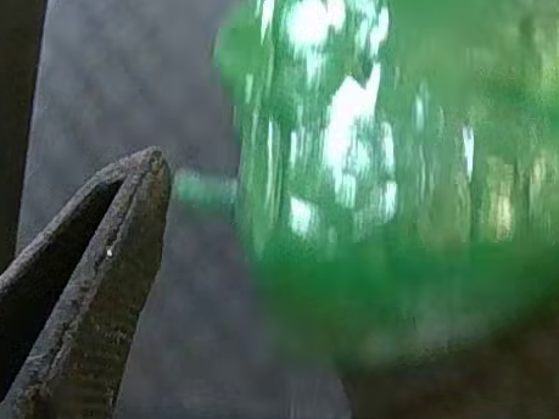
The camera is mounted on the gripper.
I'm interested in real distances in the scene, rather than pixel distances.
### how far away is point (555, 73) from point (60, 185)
13.1 cm

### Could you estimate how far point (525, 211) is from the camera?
12.1 cm

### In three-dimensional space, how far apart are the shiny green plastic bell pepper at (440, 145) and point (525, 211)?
1.8 cm

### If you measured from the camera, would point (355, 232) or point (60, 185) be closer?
point (355, 232)

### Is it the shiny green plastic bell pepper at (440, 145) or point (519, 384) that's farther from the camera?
point (519, 384)

